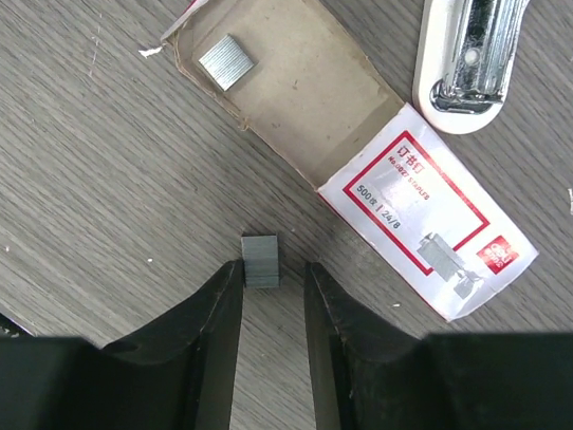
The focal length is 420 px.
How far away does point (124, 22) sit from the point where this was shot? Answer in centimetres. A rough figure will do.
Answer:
approximately 13 cm
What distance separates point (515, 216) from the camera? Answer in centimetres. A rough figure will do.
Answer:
approximately 15 cm
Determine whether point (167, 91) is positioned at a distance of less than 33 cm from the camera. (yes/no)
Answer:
yes
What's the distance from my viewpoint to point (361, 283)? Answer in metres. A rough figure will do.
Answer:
approximately 0.15 m
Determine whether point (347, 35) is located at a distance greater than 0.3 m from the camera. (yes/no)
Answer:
no
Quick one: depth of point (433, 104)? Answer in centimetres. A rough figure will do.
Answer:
approximately 13 cm
